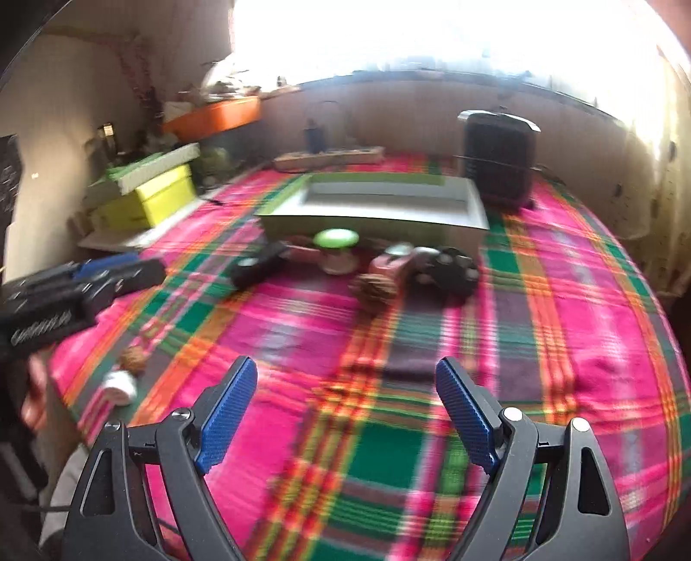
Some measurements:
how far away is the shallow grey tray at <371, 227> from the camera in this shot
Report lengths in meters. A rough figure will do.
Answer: 0.25 m.
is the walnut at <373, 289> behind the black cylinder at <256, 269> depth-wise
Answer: No.
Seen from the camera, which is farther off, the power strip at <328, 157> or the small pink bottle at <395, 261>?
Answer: The power strip.
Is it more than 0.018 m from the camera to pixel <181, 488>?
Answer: Yes.
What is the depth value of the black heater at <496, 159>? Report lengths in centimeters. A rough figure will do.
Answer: 28 cm.
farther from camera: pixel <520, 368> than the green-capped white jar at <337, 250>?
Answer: No.
